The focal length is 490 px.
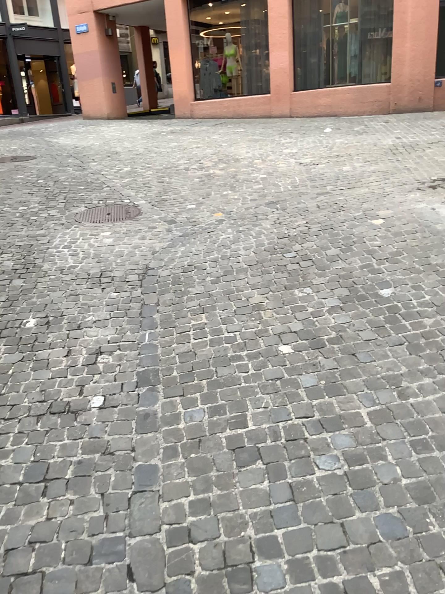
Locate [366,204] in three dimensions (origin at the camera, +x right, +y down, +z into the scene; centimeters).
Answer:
(133, -79, 454)

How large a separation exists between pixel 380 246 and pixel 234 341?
1.52 meters

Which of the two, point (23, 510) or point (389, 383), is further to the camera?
point (389, 383)

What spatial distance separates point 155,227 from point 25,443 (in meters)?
2.92

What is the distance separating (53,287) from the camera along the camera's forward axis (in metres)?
3.69

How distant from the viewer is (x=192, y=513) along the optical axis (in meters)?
1.81

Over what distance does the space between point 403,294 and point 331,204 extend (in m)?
1.90

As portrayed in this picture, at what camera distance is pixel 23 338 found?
3.03m

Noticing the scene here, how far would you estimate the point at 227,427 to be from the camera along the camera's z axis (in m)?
2.20

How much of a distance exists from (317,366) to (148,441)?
0.93m

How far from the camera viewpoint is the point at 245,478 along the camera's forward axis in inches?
75.7

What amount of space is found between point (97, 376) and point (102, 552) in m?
1.08

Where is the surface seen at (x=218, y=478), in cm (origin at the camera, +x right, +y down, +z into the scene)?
(-1, 74, 194)

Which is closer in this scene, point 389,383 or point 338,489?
point 338,489

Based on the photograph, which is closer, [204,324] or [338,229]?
[204,324]

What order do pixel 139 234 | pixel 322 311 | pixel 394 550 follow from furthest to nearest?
pixel 139 234, pixel 322 311, pixel 394 550

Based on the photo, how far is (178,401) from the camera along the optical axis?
2.41 meters

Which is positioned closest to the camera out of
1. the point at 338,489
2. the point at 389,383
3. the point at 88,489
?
the point at 338,489

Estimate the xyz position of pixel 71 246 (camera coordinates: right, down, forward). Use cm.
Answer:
(-136, -40, 447)

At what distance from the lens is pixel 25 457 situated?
6.92 feet

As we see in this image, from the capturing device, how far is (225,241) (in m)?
4.25

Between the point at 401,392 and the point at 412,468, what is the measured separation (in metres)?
0.46

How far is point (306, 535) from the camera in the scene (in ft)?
5.48
